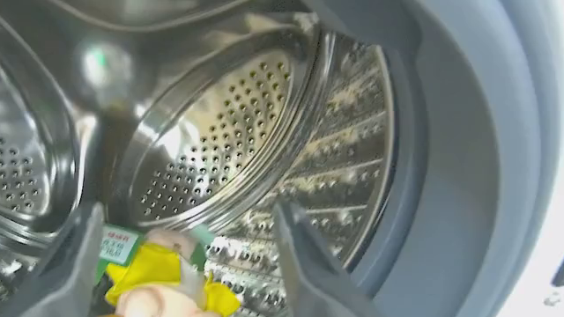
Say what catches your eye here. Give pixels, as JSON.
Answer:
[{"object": "grey gasket", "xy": [482, 151]}]

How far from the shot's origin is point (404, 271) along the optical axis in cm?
26.1

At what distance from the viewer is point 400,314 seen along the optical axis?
259 mm

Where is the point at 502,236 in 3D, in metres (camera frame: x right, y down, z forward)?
(0.093, 0.034, 0.202)

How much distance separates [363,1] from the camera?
15.7cm

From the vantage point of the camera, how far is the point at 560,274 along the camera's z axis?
0.745ft

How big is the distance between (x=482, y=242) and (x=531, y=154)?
2.14 inches

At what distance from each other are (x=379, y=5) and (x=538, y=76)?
0.189ft

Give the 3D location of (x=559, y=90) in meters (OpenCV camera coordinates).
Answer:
(0.095, -0.023, 0.171)

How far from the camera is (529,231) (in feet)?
0.65

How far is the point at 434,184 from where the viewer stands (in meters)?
0.24

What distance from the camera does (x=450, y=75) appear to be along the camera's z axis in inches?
7.11

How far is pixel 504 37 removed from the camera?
5.95 inches
